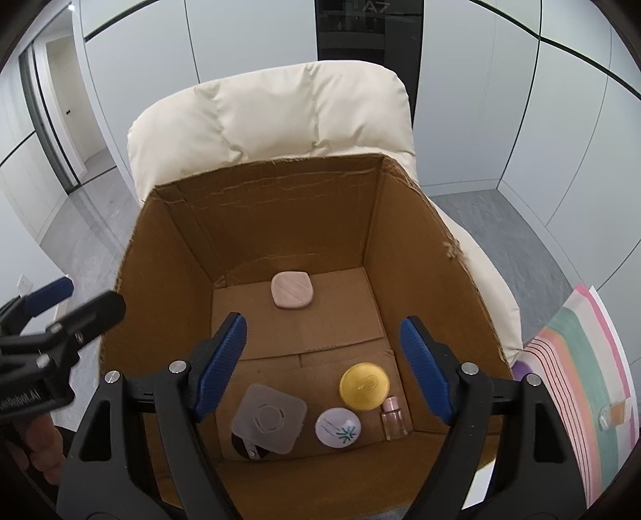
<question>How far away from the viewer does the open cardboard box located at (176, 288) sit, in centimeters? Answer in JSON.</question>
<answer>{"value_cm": 25.6}</answer>
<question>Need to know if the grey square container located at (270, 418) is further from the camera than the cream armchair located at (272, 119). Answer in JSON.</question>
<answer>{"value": false}</answer>
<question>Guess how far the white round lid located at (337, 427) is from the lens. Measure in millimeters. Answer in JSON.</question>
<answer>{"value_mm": 248}</answer>
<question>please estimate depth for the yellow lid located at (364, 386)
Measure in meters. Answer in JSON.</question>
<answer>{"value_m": 0.239}</answer>
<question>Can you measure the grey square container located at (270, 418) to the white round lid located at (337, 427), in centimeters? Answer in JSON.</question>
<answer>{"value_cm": 8.3}</answer>
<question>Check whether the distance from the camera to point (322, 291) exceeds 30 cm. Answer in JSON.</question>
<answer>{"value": true}</answer>
